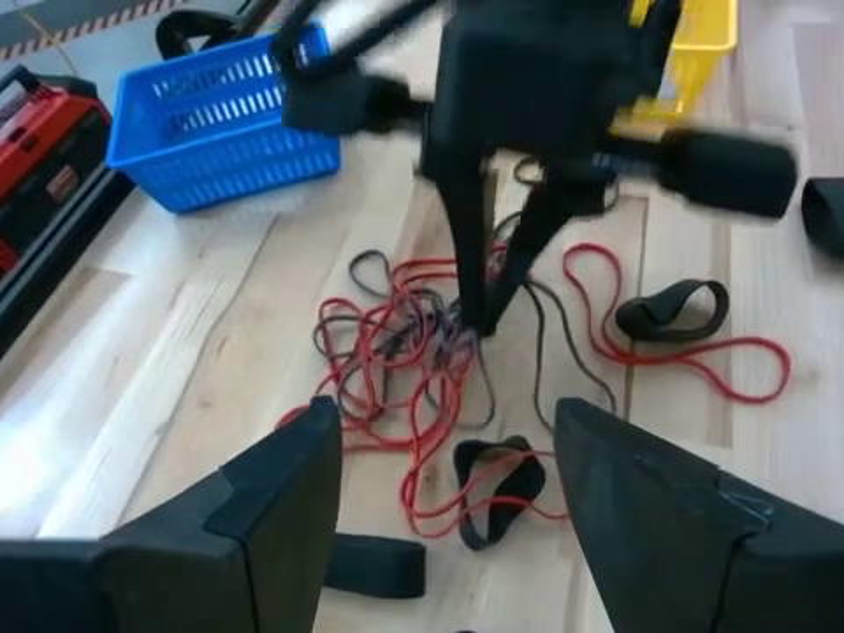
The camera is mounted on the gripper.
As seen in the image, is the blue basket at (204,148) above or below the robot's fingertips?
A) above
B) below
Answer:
A) above
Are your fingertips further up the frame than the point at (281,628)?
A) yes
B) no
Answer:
A) yes
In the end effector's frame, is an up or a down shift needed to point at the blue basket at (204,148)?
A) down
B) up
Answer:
B) up
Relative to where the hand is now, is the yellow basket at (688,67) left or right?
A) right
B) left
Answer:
A) right
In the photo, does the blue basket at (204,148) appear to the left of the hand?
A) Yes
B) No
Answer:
A) Yes
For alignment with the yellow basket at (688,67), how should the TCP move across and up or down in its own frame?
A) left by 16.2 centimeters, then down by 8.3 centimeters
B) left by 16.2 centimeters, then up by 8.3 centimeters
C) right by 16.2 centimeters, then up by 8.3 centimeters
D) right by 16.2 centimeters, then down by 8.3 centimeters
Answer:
C) right by 16.2 centimeters, then up by 8.3 centimeters
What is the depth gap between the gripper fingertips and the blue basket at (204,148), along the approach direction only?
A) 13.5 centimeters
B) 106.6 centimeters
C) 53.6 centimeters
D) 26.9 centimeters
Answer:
D) 26.9 centimeters
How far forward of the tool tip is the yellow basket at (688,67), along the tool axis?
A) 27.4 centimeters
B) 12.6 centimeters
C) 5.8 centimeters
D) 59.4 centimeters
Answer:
A) 27.4 centimeters
